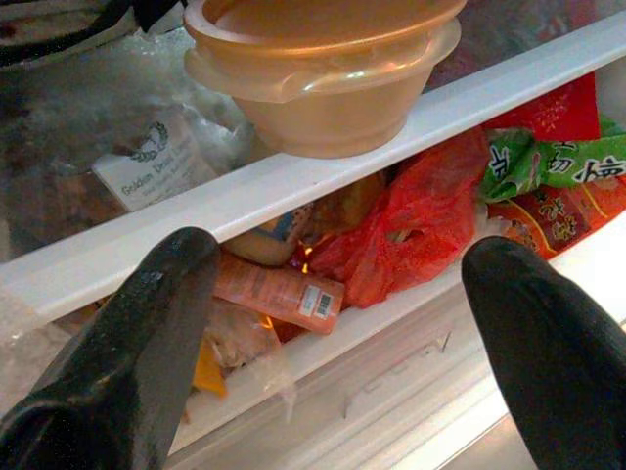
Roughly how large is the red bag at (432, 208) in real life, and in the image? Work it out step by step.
Physical span: about 18.0 cm
Edge pixels: (345, 291), (488, 156)
Span in the image = sqrt((488 - 345)^2 + (291 - 156)^2) = 197 px
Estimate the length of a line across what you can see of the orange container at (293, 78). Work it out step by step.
Physical span: about 11.1 cm
Edge pixels: (194, 78), (426, 78)
Span in the image = 426 - 194 = 232 px
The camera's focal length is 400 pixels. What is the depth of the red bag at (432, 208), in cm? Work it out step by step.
Distance from the camera = focal length * physical span / span in the image = 400 * 18.0 / 197 = 36.5 cm
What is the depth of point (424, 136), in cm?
21.6
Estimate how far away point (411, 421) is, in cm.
61.3
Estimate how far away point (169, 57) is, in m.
0.306
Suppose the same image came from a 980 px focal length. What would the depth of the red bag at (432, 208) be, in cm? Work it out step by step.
Distance from the camera = focal length * physical span / span in the image = 980 * 18.0 / 197 = 89.5 cm
